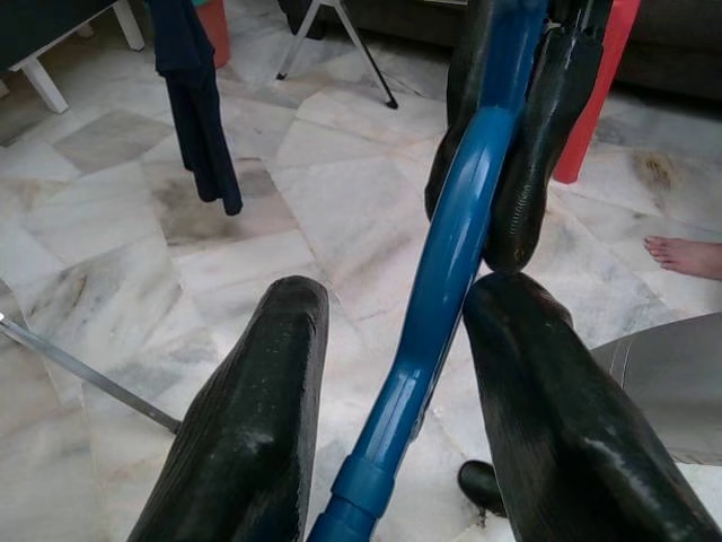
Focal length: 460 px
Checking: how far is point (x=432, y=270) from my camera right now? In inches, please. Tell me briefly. Point (x=432, y=270) lies at roughly 4.0 inches from the camera.
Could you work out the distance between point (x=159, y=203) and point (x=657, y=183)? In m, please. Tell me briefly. Point (x=657, y=183) lies at a distance from point (x=159, y=203) of about 1.343 meters.
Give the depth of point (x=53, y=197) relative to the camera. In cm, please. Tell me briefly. In this image, the depth of point (x=53, y=197) is roughly 122.2 centimeters.
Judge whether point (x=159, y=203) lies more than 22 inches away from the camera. yes
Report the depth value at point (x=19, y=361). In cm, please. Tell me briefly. Measured from the camera, point (x=19, y=361) is 95.0 centimeters away.
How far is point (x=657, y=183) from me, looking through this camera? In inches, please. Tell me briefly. Point (x=657, y=183) appears at a camera distance of 49.0 inches.
